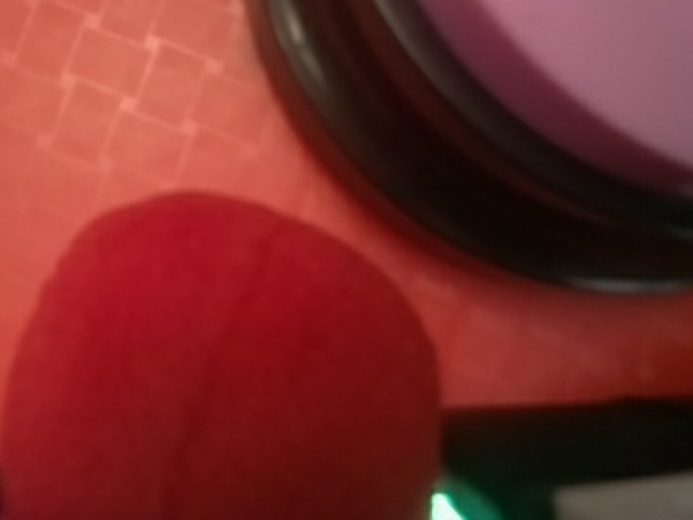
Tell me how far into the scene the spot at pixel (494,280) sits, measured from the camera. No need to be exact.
8 centimeters

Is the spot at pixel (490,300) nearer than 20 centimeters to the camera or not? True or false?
true

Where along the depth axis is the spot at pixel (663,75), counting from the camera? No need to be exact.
6 centimeters

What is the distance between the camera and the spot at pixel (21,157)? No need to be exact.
7 centimeters

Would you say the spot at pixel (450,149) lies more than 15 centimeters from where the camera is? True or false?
false

